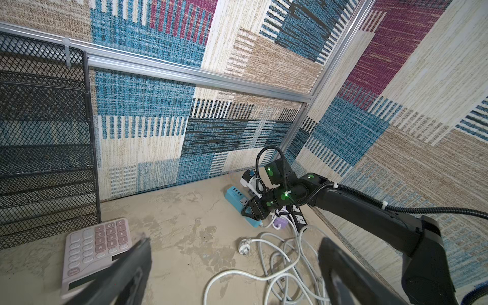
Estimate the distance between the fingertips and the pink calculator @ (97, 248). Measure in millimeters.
450 millimetres

